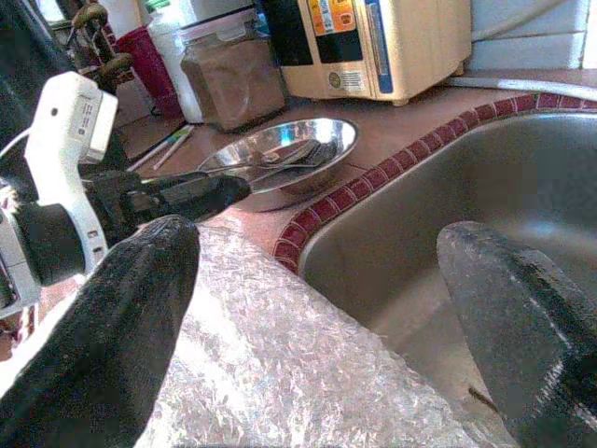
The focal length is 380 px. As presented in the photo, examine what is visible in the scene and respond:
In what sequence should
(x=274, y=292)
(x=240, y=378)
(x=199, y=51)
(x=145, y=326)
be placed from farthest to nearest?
1. (x=199, y=51)
2. (x=274, y=292)
3. (x=240, y=378)
4. (x=145, y=326)

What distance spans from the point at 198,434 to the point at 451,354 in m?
0.270

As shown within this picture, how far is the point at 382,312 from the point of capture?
0.363m

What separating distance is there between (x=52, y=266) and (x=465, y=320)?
196mm

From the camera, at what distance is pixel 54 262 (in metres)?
0.193

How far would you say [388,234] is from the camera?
34.2 centimetres

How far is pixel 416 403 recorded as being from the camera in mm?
117

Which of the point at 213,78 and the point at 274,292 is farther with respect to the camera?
the point at 213,78

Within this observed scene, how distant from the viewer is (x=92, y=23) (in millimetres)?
610

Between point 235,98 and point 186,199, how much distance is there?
0.312 m

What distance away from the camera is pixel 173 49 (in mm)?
577

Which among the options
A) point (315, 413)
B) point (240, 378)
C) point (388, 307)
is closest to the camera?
point (315, 413)

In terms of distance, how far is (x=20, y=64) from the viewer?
422 mm

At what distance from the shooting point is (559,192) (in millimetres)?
364

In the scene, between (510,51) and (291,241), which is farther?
(510,51)

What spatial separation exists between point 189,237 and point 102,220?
13.5 centimetres

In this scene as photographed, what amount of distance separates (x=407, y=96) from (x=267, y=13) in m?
0.236

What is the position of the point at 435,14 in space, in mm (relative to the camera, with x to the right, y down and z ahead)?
(144, -210, 382)

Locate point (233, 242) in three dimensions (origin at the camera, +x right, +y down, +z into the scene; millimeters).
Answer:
(-36, 14, 220)

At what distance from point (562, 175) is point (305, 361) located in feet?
1.132

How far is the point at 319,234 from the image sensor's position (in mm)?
298

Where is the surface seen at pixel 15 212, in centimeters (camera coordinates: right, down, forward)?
(-14.0, -0.3, 18.7)

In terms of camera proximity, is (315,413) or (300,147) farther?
(300,147)
